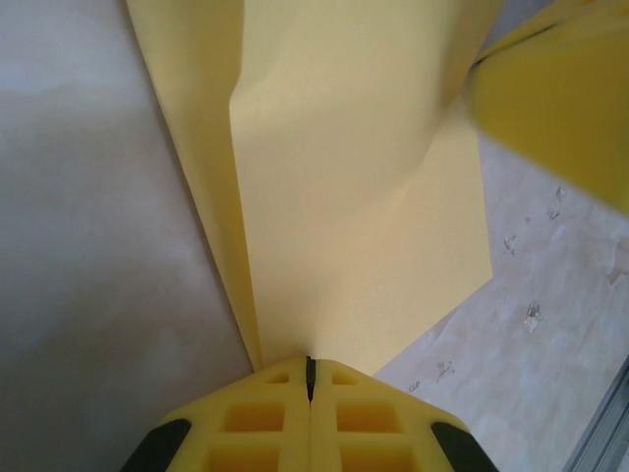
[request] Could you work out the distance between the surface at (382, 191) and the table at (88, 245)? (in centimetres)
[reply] 7.2 centimeters
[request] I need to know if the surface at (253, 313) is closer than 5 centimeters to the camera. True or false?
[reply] false
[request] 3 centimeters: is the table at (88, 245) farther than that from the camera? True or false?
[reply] true
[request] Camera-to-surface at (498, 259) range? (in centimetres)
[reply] 14.6 centimeters
